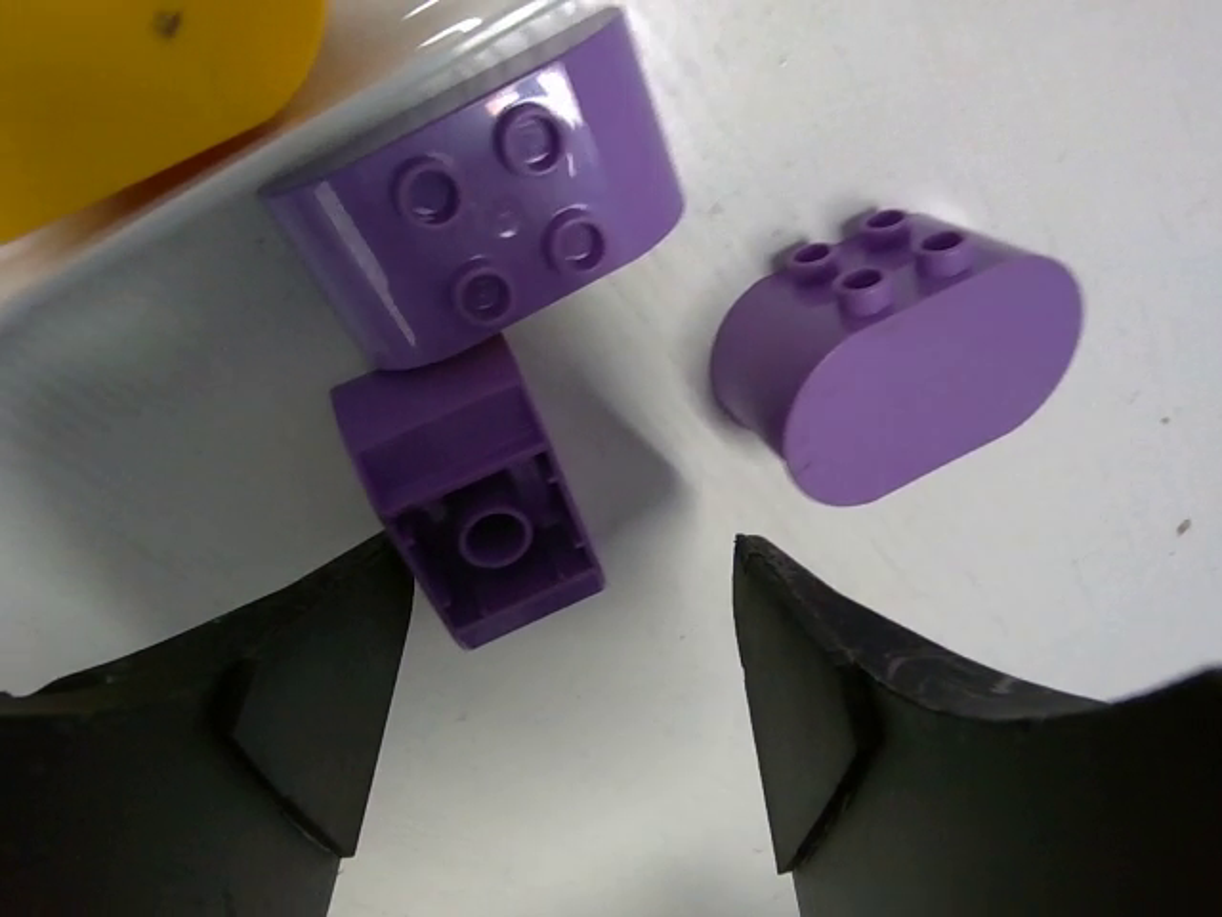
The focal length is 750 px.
Q: Which way must the camera pan, left or right, for the plain purple lego near x=892, y=348 to arrive at the middle of the frame?
A: right
Q: If the patterned purple lego near x=440, y=234 tows the plain purple lego near x=892, y=348 behind it, which way is the pair heading in the image, right or left?
A: left
